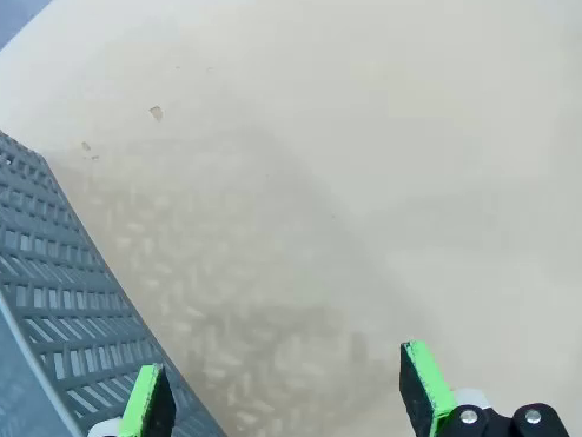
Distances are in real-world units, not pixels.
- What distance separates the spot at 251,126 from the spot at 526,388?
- Around 24.2cm.
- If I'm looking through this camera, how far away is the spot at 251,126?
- Around 27.0cm.
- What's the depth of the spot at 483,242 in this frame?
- Around 24.0cm.
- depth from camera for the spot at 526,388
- Around 22.1cm.
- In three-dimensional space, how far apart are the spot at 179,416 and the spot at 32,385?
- Around 13.9cm.
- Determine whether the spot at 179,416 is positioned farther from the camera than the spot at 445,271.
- No.
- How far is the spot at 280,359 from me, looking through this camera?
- Around 24.2cm.
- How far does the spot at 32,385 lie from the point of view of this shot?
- Around 25.4cm.
